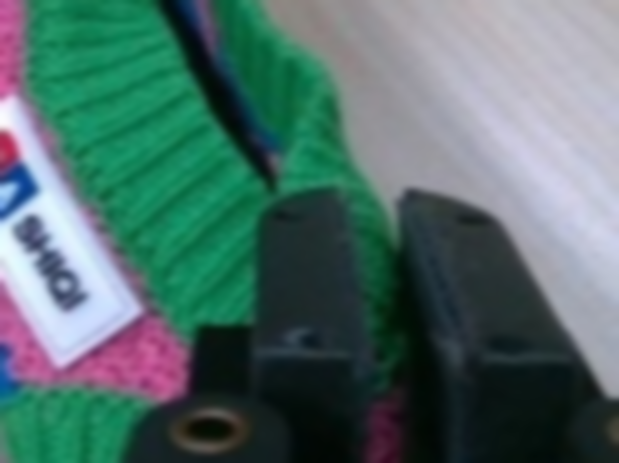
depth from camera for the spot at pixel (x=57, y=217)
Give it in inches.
4.9

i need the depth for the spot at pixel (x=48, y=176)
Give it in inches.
5.0

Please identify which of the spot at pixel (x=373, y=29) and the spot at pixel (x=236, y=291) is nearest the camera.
spot at pixel (x=236, y=291)

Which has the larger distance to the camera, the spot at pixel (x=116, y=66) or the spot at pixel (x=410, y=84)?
spot at pixel (x=410, y=84)

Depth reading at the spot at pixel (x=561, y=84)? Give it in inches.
8.8

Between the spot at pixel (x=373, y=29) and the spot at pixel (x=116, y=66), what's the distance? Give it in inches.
4.4

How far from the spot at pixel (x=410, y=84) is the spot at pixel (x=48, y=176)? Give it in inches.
4.8

